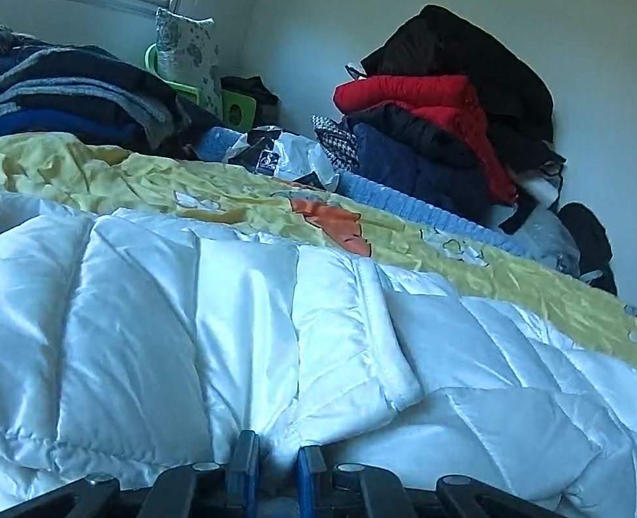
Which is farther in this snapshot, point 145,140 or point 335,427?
point 145,140

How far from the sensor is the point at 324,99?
7.888ft

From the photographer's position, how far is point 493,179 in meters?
1.55

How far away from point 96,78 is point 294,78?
82.85 inches

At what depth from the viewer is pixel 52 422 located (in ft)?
0.35

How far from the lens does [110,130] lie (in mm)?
499

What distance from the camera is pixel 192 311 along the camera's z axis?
6.71 inches

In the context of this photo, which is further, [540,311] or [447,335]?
[540,311]

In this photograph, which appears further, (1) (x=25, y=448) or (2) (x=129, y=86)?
(2) (x=129, y=86)

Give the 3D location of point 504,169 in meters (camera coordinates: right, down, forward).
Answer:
(0.649, -0.324, 1.597)

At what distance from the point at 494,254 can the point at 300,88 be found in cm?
204.3

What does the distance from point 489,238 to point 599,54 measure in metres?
1.67

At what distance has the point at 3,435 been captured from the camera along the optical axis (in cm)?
9.6

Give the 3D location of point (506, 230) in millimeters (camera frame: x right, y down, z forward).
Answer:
(651, -113, 1605)

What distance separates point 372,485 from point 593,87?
221.4 cm

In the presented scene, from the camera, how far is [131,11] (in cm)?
190.0

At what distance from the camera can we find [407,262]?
44.9 centimetres

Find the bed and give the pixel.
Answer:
(509,266)
